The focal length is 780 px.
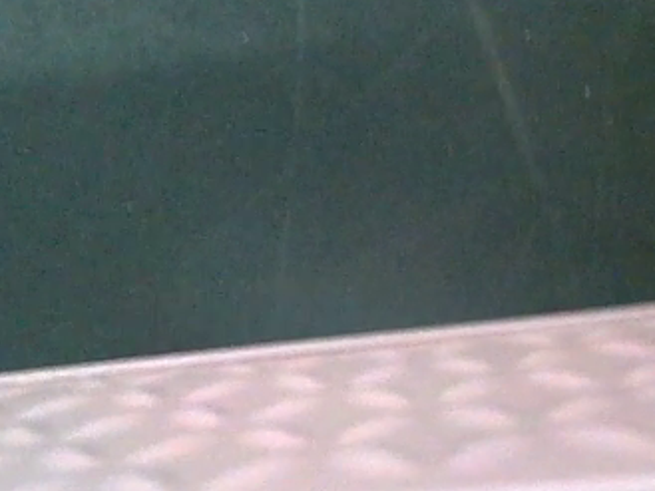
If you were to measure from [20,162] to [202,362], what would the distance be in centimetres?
3.3

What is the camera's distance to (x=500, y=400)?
2.70 inches

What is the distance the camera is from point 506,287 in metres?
0.10

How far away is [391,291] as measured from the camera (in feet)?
0.32

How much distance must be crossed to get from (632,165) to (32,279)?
0.247 feet

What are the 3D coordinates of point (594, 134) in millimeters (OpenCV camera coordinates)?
(33, -14, 93)

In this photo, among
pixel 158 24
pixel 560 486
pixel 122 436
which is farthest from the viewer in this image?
pixel 158 24

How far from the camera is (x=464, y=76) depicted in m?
0.09

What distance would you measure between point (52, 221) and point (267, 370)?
0.109 feet

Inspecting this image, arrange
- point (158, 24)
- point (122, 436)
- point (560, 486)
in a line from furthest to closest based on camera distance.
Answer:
point (158, 24)
point (122, 436)
point (560, 486)

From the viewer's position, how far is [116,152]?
9.8 centimetres

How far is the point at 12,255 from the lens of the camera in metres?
0.10

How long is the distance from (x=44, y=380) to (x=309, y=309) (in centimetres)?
3.4

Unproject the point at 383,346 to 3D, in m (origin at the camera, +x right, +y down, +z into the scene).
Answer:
(0.007, 0.012, 0.094)

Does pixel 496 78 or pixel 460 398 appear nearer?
pixel 460 398

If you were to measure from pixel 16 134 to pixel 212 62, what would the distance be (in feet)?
0.08

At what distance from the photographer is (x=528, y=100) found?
0.09 m

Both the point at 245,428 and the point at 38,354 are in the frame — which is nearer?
the point at 245,428

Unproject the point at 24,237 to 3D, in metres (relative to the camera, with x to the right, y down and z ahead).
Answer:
(-0.037, -0.001, 0.100)

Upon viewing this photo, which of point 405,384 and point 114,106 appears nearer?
point 405,384

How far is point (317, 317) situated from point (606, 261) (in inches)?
1.44

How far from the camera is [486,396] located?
70 millimetres

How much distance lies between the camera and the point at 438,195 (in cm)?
9.5
